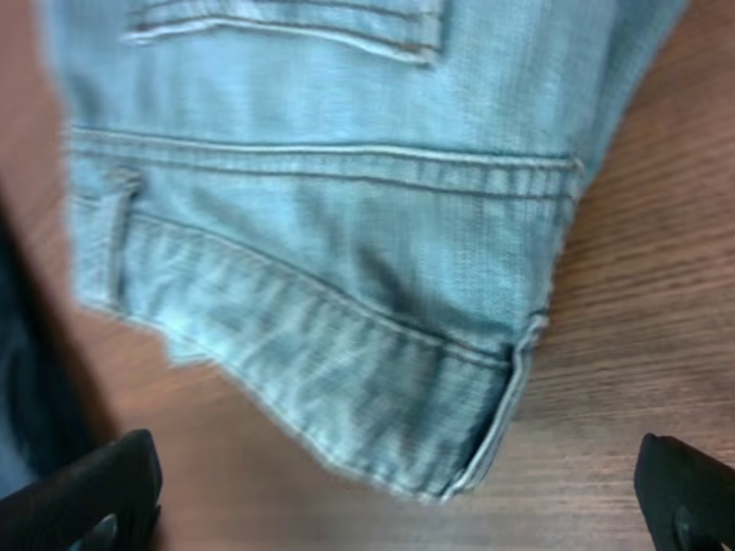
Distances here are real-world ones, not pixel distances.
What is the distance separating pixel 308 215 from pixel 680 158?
104mm

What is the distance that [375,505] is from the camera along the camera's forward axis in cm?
21.3

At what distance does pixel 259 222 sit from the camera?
0.15 m

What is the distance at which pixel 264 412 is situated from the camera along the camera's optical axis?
24.6 cm

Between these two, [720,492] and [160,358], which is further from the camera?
[160,358]

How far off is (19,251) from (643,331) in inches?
15.84

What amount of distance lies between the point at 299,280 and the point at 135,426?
233 mm

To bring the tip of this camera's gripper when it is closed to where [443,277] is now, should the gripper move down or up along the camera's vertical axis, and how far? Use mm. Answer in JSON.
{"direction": "up", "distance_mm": 34}

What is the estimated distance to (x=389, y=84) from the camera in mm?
130

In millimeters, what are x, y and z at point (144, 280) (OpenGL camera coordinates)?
(-75, -2, -175)

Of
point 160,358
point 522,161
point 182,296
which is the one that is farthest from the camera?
point 160,358

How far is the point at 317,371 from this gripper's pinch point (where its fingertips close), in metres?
0.04

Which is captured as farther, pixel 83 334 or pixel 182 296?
pixel 83 334

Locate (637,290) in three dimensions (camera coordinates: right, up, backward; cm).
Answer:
(8.0, -0.4, -14.0)

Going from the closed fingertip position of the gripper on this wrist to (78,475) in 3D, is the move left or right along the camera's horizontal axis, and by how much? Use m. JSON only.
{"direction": "left", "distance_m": 0.050}

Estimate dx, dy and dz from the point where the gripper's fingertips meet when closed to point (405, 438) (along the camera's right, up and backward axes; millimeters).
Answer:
(2, -5, -27)

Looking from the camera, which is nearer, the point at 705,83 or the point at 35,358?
the point at 705,83

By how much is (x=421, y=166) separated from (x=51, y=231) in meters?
0.31

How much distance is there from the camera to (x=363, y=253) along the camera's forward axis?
0.432 feet

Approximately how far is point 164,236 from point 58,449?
232 mm

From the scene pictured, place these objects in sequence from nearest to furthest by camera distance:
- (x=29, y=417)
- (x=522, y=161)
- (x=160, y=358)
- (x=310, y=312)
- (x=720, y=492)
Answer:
1. (x=720, y=492)
2. (x=522, y=161)
3. (x=310, y=312)
4. (x=160, y=358)
5. (x=29, y=417)

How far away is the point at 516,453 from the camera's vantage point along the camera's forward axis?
17.1cm

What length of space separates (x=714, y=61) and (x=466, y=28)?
66mm

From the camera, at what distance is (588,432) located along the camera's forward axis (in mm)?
155

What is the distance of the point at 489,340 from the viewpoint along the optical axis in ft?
0.39

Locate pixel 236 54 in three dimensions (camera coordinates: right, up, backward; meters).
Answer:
(-0.040, 0.069, -0.158)

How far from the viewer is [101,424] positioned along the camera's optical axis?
0.34m
